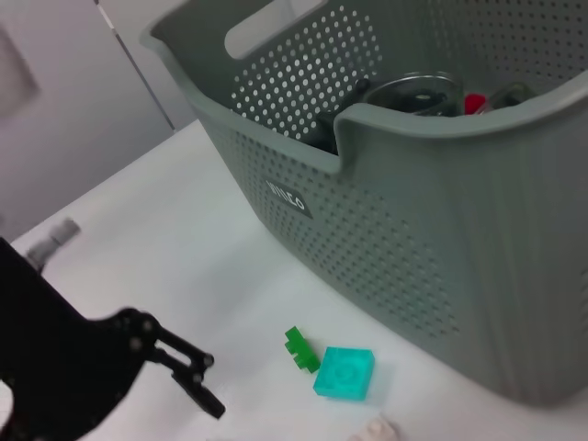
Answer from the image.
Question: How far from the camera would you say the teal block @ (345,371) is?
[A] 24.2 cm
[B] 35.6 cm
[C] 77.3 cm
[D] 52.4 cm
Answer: B

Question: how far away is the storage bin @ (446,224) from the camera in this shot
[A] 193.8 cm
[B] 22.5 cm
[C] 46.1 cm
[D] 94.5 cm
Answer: B

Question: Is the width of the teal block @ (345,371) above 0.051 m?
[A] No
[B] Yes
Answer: A

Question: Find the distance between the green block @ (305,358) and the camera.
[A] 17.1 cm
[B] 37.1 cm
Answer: B

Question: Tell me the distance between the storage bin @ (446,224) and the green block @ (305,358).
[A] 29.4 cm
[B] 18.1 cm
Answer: B

